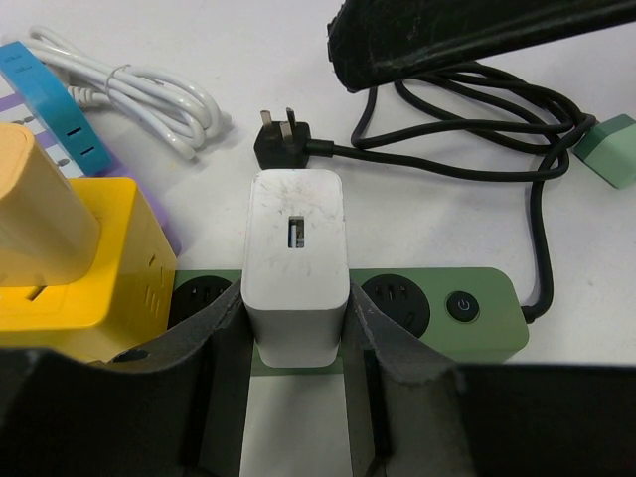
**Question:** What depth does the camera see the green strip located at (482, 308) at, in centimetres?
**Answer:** About 19.2 centimetres.

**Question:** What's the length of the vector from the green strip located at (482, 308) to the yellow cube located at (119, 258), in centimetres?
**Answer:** About 16.3 centimetres.

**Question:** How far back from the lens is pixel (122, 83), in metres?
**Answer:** About 0.264 metres.

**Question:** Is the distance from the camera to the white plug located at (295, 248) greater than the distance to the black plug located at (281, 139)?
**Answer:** Nope.

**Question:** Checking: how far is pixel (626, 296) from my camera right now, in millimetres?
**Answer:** About 233 millimetres.

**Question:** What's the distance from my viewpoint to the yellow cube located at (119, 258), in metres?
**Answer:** About 0.127 metres.

